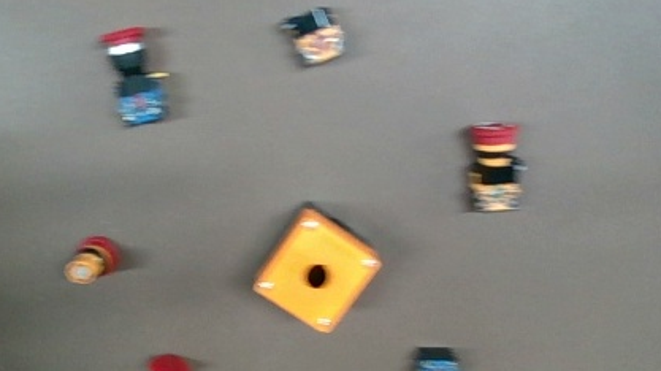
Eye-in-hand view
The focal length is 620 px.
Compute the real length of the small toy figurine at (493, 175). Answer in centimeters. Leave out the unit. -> 7.7
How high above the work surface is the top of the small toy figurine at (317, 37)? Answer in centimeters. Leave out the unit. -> 3.0
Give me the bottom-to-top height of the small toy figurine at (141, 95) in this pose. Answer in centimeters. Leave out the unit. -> 3.0
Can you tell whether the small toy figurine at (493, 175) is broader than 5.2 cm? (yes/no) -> No
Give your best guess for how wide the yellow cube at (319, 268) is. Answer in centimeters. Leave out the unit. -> 7.7
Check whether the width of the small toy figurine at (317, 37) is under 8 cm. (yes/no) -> Yes
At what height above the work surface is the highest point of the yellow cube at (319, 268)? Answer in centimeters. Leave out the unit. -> 6.4
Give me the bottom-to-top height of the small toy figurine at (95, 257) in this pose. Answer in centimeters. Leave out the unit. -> 4.8
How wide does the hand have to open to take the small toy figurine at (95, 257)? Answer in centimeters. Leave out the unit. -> 3.4
